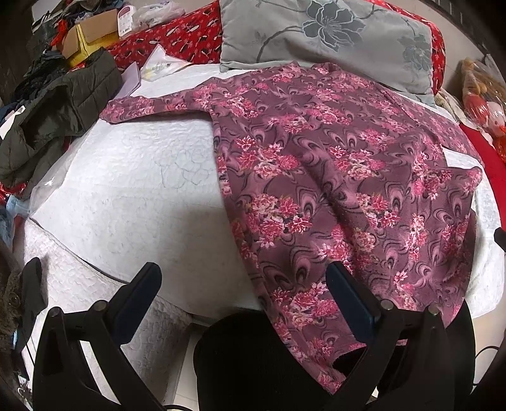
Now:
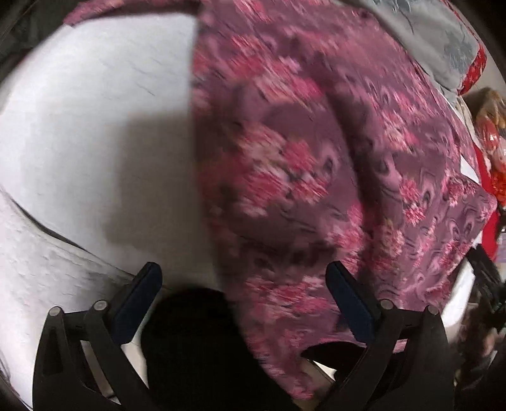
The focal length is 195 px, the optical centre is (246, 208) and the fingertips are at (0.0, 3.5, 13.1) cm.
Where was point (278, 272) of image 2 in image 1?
[292, 283]
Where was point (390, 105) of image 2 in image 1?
[356, 145]
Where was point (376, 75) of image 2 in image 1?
[343, 125]
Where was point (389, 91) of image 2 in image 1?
[355, 135]
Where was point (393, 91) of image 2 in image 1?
[360, 132]
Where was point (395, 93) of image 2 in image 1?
[361, 133]
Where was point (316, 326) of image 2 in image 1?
[338, 330]
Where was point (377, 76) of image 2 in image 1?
[344, 126]
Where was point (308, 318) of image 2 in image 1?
[328, 321]
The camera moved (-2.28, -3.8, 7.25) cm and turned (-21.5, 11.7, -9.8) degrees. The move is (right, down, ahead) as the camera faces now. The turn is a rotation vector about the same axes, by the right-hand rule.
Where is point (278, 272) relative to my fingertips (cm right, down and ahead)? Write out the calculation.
In image 1: (292, 283)
Lens distortion: small
Corrected for the turn = (292, 283) rotated by (21.5, -11.7, 9.8) degrees = (243, 209)
Disparity in y = 209 - 272 = -63 px
Pixels from centre = 209 - 208 = 1 px
Depth = (focal length * move down - pixels from centre * move ahead) / disparity = (195 * (-3.8) - 1 * 7.25) / (-63) = (-741 - 7.25) / (-63) = -748.25 / (-63) = 11.9 cm
Right of the camera: about 2.0 cm
Down from the camera: about 4.1 cm
From the fingertips = (right, down, depth) - fingertips = (2.0, 4.1, 11.9) - (0.0, 3.5, 13.1) = (2.0, 0.6, -1.2) cm
Between the fingers? maybe
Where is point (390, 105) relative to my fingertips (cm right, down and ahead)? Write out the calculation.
In image 1: (356, 145)
Lens distortion: too large to triangulate
Estimated depth: about 13.9 cm
Right of the camera: about 14.9 cm
Down from the camera: about -10.8 cm
From the fingertips = (right, down, depth) - fingertips = (14.9, -10.8, 13.9) - (0.0, 3.5, 13.1) = (14.9, -14.3, 0.8) cm
Between the fingers? no
